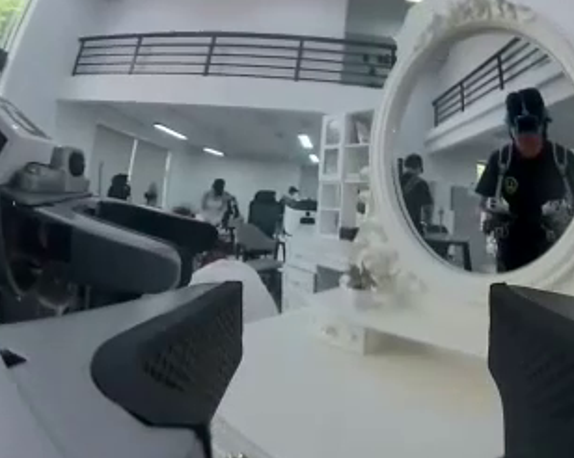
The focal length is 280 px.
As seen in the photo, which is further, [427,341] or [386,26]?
[386,26]

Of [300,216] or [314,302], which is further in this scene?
[300,216]

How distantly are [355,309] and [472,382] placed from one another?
0.281 m

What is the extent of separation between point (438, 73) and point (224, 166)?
6004 mm

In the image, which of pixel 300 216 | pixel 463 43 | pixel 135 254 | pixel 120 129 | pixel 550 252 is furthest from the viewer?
pixel 120 129

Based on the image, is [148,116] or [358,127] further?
[148,116]

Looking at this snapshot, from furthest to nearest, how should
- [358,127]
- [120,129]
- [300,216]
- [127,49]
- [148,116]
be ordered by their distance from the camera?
[120,129]
[148,116]
[127,49]
[300,216]
[358,127]

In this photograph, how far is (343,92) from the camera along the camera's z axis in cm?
359.4

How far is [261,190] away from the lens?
389.0 cm

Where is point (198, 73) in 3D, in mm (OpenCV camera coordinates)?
(-1450, -2213, 3903)

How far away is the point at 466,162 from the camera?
1.830ft

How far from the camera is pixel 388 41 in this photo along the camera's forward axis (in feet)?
11.413

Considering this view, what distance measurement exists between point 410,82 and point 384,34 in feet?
13.302

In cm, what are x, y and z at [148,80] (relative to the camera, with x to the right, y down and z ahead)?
(-228.1, -210.4, 400.1)

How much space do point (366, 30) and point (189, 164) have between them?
15.434 ft

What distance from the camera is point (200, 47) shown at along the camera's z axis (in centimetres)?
383.1

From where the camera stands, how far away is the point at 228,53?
3808 mm

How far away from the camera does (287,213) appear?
320.5 centimetres

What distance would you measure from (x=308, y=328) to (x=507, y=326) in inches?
27.39

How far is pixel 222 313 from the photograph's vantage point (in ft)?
0.319

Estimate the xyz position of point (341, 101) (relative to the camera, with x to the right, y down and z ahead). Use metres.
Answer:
(0.710, -1.762, 3.610)

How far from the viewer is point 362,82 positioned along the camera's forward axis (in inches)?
143.69

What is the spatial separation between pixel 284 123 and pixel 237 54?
1286 mm
